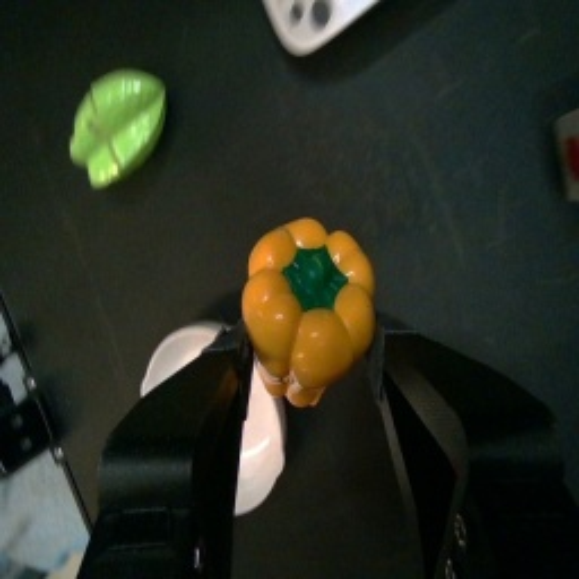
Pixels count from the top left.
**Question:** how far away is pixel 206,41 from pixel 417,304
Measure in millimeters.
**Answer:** 218 millimetres.

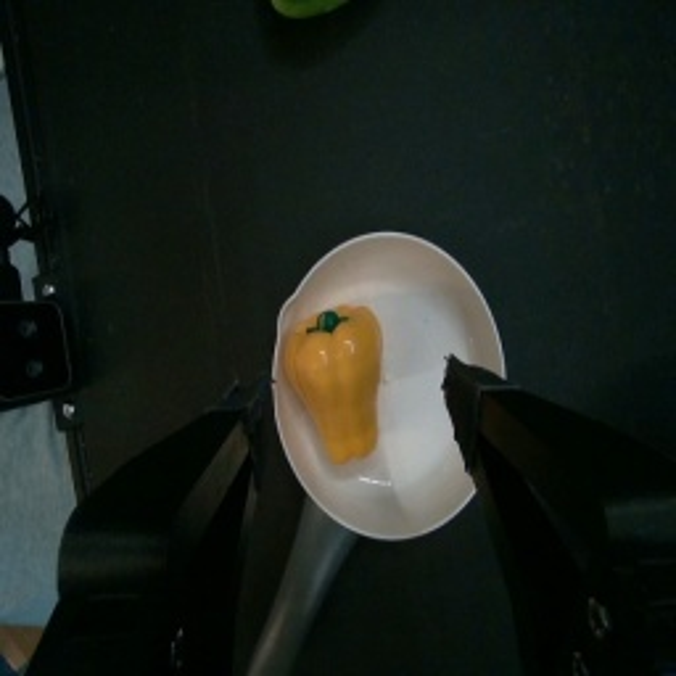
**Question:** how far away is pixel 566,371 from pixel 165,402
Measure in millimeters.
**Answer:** 242 millimetres.

